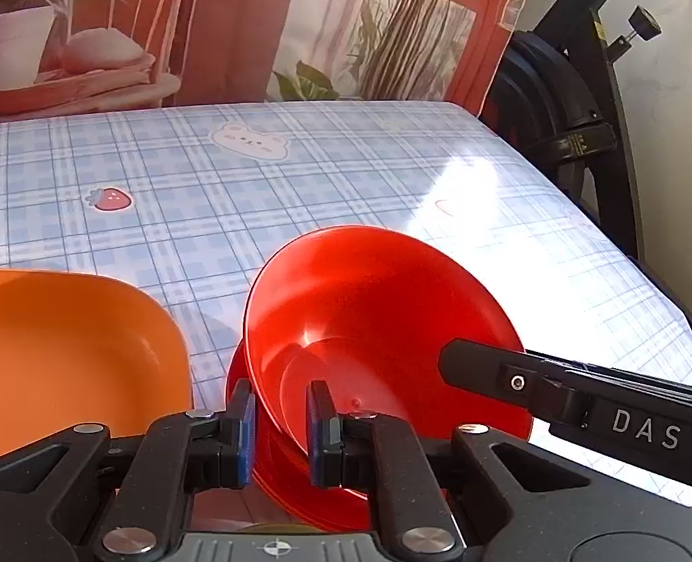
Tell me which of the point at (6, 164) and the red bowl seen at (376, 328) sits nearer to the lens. the red bowl seen at (376, 328)
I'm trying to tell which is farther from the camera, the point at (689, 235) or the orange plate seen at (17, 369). the point at (689, 235)
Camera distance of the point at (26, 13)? about 36 cm
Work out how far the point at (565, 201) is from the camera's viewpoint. about 53 cm
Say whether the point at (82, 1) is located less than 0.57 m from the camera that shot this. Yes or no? yes
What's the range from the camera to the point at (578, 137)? about 75 cm
